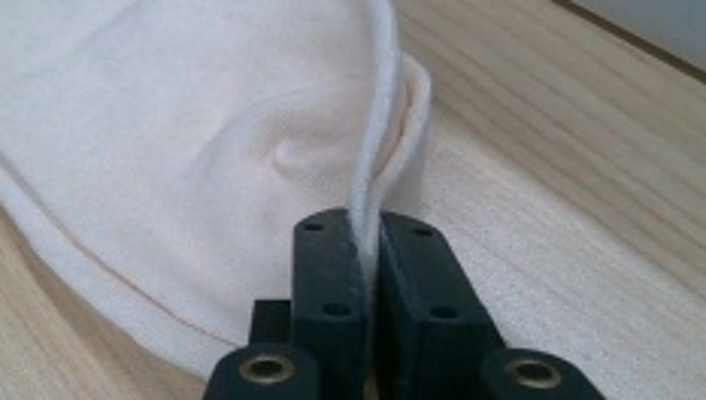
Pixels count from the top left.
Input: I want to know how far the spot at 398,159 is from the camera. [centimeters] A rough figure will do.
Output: 12 centimetres
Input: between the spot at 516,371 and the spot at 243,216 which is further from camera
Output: the spot at 243,216
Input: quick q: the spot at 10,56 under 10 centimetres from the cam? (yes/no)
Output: no
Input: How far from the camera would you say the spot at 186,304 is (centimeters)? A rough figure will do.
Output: 10 centimetres
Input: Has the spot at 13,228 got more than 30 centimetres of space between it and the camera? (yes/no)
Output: no
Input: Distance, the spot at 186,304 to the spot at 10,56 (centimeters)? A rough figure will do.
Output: 9 centimetres
